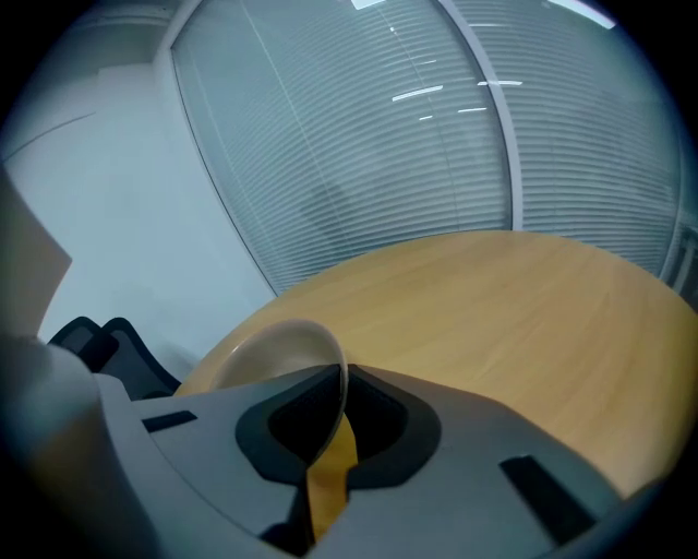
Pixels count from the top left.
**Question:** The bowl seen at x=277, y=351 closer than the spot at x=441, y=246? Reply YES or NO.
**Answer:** YES

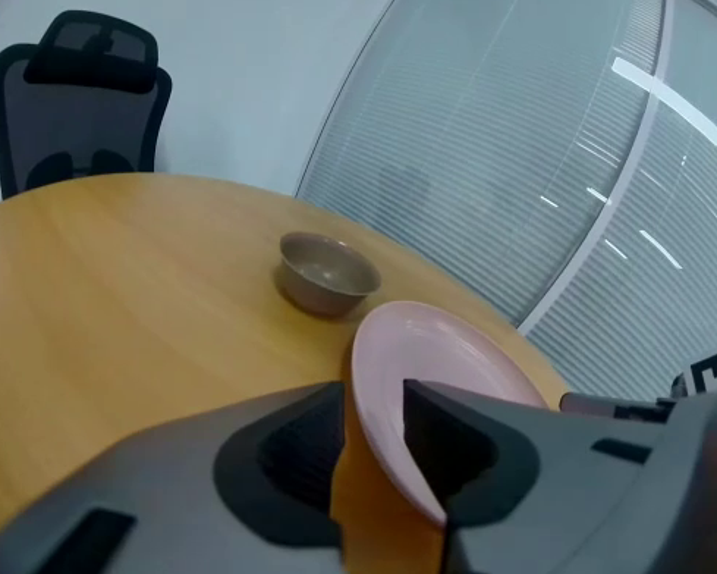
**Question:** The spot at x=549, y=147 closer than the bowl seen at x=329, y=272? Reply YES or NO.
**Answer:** NO

